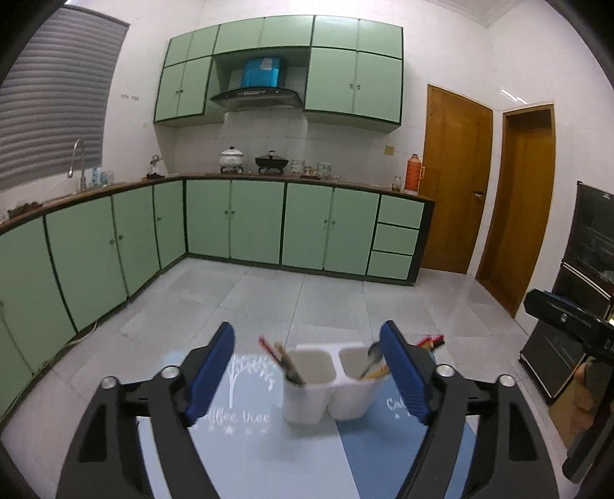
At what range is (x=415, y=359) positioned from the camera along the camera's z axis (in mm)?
87

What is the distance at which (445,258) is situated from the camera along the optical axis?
235.4 centimetres

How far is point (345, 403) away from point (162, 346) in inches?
43.88

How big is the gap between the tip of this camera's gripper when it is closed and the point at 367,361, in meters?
0.255

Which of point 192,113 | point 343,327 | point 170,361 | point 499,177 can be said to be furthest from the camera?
point 499,177

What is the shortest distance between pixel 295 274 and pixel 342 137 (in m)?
1.370

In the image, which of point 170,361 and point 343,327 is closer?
point 170,361

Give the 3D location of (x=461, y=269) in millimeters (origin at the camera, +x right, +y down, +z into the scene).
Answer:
(1847, 96, 2379)

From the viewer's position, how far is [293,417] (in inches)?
11.94

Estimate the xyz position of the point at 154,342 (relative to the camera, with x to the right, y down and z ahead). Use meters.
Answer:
(-0.823, 0.437, 1.023)

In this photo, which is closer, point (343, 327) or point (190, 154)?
point (343, 327)

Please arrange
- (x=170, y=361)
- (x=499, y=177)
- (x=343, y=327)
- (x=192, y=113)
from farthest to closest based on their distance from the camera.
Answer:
(x=499, y=177)
(x=192, y=113)
(x=343, y=327)
(x=170, y=361)

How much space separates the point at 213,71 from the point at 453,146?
8.160 ft

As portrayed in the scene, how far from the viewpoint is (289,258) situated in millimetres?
1973

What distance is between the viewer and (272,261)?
6.571ft

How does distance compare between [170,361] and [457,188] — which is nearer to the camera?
[170,361]

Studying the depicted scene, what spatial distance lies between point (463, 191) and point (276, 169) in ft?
6.420

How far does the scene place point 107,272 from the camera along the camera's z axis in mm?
1040

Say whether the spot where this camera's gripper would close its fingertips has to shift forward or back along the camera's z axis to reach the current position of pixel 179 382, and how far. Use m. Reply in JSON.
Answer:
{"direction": "back", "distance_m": 0.062}

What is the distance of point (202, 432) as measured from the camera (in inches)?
10.55

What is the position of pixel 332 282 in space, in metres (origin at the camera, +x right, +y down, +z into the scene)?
(0.201, 0.174, 1.902)

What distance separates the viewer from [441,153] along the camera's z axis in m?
1.938

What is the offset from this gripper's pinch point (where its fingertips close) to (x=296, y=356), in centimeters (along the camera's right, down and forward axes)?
(-1.6, 10.2, 19.0)

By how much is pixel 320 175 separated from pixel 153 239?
4.590 ft

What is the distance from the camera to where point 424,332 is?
4.427 feet

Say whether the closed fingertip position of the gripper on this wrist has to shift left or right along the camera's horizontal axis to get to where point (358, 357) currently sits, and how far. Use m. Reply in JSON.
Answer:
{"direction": "right", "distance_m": 0.080}

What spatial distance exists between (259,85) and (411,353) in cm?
228.7
